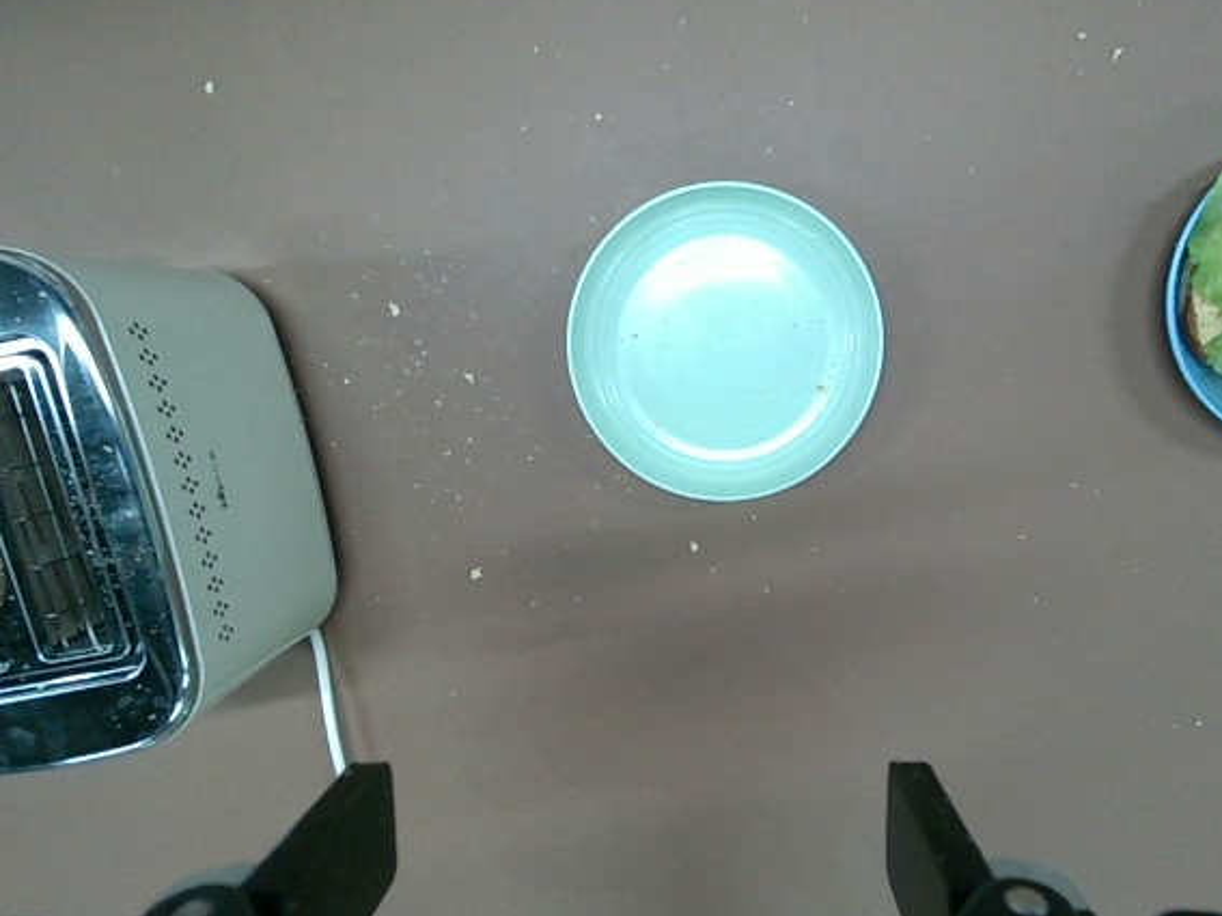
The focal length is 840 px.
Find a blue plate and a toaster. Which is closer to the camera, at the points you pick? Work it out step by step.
Blue plate: pixel (725, 313), depth ~ 53.7 cm
Toaster: pixel (164, 535), depth ~ 39.5 cm
Comparison: 39.5 < 53.7
Closer: toaster
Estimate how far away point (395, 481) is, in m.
0.564
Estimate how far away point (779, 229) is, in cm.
52.1
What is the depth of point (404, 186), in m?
0.531
